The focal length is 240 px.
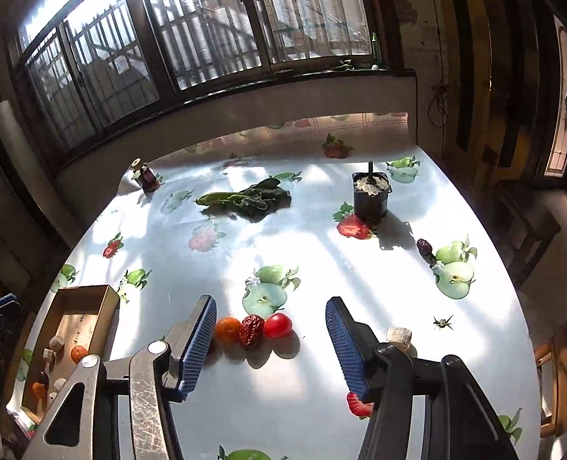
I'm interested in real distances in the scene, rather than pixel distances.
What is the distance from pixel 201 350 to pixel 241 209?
1.267 feet

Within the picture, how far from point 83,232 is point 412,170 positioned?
239.3cm

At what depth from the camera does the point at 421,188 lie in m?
0.40

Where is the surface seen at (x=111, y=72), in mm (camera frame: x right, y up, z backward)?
(-1119, 1073, -1046)

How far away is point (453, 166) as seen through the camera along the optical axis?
1.16m

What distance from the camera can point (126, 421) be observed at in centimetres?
19.2

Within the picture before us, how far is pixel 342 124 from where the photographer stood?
21.83 inches

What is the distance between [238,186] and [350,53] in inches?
42.94

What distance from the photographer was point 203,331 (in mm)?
91

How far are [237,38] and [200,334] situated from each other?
56.58 inches

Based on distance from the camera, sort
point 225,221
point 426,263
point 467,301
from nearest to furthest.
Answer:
point 467,301 < point 426,263 < point 225,221

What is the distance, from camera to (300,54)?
1.04m

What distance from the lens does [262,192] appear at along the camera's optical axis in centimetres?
45.6

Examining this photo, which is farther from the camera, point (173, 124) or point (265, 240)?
point (173, 124)

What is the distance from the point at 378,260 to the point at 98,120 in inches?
75.51

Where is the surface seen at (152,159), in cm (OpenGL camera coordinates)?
(-82.9, 45.7, -133.5)

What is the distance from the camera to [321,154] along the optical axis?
0.57 metres

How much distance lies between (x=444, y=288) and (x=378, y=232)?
0.14 metres

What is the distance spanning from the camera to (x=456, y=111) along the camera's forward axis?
96.7cm

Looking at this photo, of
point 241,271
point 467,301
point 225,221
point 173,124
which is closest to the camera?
point 467,301

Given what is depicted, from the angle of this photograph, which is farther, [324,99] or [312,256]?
[324,99]

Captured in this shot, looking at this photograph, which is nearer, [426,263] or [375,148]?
[426,263]

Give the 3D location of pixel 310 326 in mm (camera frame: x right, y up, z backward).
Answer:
(33, -116, -274)
